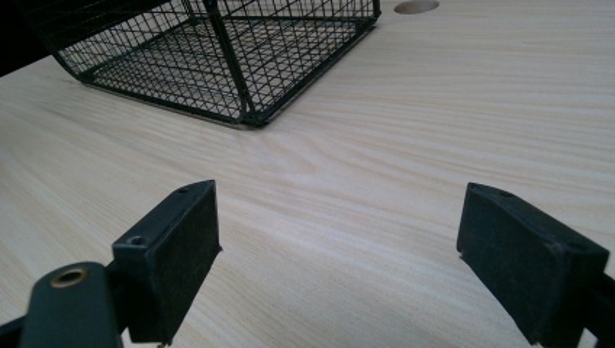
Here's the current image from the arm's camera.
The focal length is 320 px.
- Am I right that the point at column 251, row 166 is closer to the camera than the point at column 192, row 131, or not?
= Yes
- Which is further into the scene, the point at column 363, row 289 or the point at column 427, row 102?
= point at column 427, row 102
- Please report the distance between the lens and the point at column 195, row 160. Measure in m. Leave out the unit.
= 0.228
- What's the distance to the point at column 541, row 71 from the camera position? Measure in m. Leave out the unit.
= 0.217
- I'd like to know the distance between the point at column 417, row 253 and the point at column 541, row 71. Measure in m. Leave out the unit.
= 0.174
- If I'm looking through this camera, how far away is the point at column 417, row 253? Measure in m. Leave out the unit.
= 0.140
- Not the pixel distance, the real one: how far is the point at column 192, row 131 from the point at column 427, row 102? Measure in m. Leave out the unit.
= 0.183
